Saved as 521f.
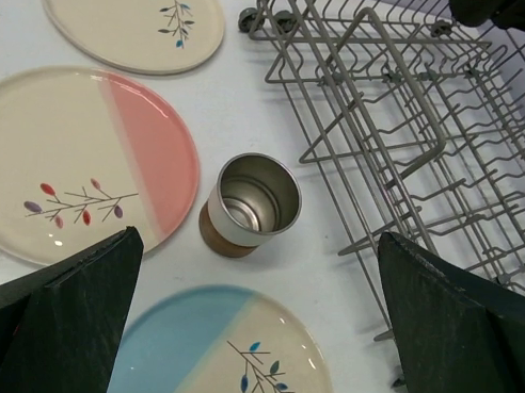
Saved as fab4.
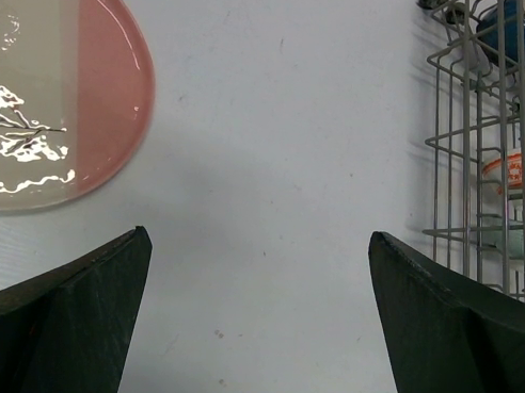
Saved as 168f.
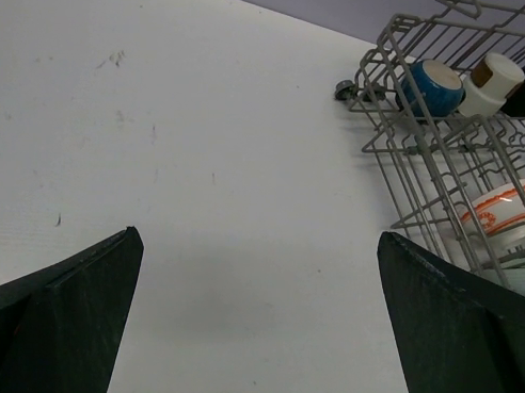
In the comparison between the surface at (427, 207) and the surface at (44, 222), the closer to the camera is the surface at (44, 222).
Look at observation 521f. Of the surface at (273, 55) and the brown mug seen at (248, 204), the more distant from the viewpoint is the surface at (273, 55).
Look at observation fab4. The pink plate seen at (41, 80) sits 314 millimeters from the camera.
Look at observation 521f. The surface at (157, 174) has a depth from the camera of 413 millimeters.
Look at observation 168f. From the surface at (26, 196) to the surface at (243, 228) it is 215 millimeters.
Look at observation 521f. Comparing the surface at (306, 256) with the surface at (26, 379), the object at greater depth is the surface at (306, 256).
